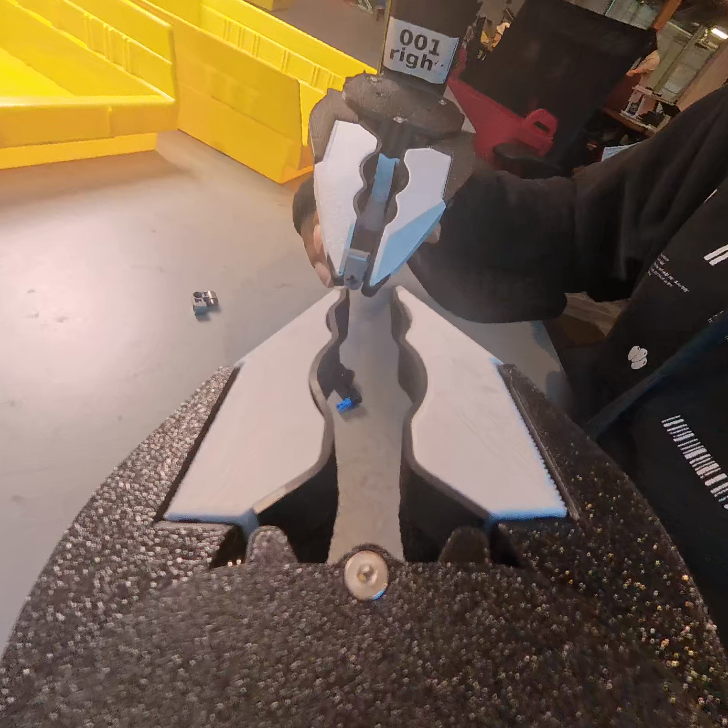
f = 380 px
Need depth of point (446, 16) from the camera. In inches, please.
Point (446, 16) sits about 7.2 in away.
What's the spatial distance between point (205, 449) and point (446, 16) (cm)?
It's about 23.4 cm.
